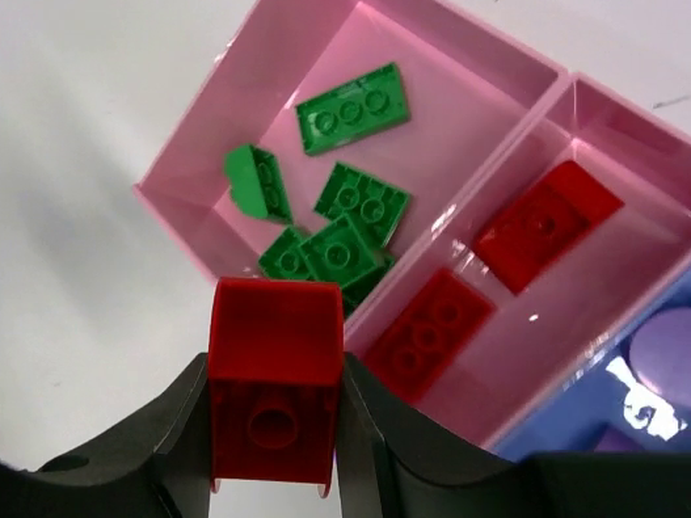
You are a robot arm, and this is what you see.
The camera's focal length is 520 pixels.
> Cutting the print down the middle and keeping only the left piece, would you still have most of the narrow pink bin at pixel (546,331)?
no
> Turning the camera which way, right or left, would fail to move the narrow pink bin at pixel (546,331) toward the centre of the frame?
left
